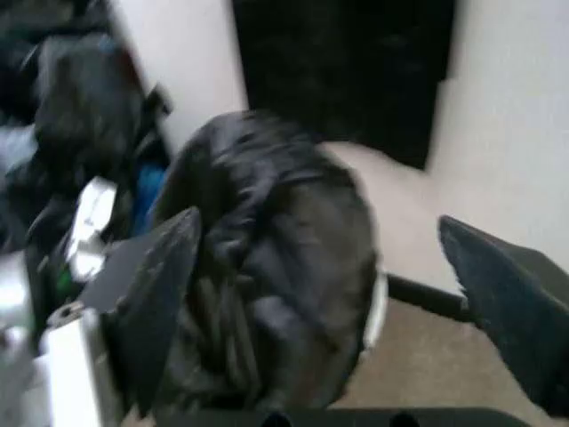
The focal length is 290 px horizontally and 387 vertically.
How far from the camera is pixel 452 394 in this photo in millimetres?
534

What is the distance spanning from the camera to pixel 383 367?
1.940ft

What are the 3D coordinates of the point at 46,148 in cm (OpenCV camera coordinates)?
(-45.5, -9.7, 55.8)

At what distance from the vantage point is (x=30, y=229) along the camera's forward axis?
552 millimetres

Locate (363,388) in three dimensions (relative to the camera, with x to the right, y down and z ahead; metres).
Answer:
(0.167, 0.263, 0.578)

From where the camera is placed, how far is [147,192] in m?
0.725

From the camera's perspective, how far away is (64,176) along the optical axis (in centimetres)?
58.0

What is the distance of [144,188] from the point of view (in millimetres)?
731

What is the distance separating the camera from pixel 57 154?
0.571 metres

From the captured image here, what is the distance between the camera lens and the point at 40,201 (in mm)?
562

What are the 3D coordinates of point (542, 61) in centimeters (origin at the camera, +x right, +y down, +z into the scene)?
(30.4, -13.2, 32.9)

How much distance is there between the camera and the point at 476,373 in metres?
0.545
